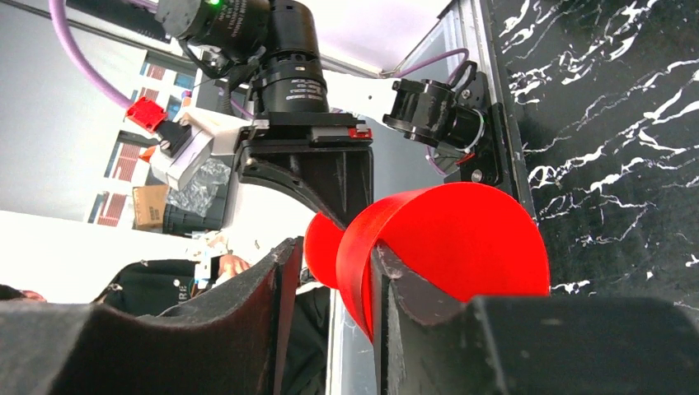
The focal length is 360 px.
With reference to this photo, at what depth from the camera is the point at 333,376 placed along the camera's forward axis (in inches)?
32.15

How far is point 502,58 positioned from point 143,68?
3121mm

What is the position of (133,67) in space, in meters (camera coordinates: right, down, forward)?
(-1.727, -1.067, 2.827)

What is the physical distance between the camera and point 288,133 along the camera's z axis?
0.853 feet

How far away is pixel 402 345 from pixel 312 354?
1021 millimetres

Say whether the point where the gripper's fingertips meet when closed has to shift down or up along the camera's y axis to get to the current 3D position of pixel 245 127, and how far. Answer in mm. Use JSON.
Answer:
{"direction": "up", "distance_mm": 70}

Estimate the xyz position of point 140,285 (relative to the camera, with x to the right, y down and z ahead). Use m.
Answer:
(-0.587, 0.238, 0.993)

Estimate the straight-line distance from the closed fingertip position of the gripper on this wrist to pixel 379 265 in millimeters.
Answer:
44

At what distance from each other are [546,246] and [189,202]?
2.137 meters

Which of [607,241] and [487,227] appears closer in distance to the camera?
[487,227]

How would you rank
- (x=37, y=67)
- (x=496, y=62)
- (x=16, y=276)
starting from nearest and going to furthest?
1. (x=496, y=62)
2. (x=16, y=276)
3. (x=37, y=67)

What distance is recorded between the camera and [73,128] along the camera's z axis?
2488 mm

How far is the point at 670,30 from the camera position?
33.2 cm

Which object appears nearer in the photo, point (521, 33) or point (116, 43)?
point (521, 33)

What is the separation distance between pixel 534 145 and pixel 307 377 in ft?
2.741

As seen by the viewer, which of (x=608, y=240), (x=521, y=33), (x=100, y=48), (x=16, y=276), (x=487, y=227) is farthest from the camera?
(x=100, y=48)

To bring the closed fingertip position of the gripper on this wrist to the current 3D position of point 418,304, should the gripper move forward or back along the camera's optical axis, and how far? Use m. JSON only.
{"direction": "back", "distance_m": 0.073}

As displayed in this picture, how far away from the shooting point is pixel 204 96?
36.44 inches

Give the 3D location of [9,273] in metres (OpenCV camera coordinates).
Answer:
(-1.779, 0.379, 1.848)

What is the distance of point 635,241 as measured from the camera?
0.324m

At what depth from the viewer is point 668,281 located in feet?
0.969

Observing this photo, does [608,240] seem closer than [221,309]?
No

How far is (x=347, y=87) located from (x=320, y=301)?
2.300ft

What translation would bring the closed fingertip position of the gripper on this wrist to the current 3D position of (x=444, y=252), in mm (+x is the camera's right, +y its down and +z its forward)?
(49, 4, 4)

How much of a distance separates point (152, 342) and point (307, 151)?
0.748ft

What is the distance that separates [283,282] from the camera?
0.371ft

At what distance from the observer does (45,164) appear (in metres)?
2.374
